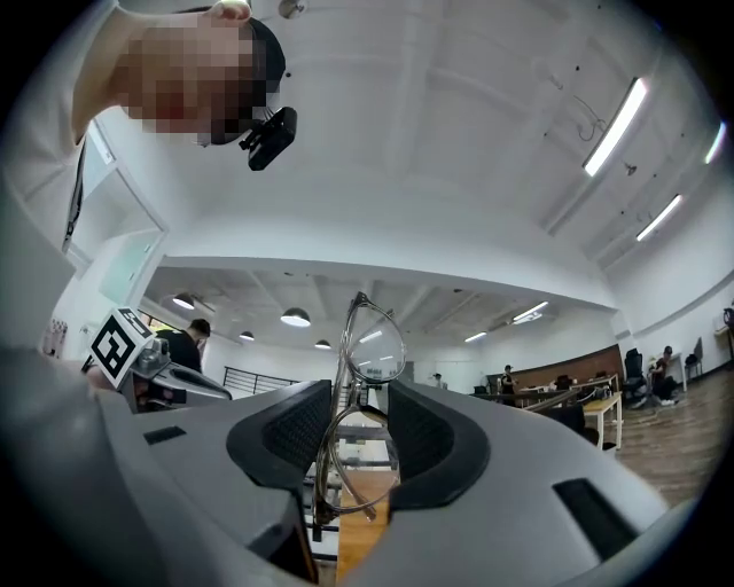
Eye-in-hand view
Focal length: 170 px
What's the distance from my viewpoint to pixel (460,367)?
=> It's about 631.5 centimetres away.
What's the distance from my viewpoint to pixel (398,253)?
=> It's about 147.3 centimetres away.
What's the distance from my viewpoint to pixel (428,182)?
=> It's about 203.5 centimetres away.
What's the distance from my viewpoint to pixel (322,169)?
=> It's about 200.8 centimetres away.
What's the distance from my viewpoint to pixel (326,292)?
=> It's about 483.9 centimetres away.
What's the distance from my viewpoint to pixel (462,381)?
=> It's about 606.3 centimetres away.
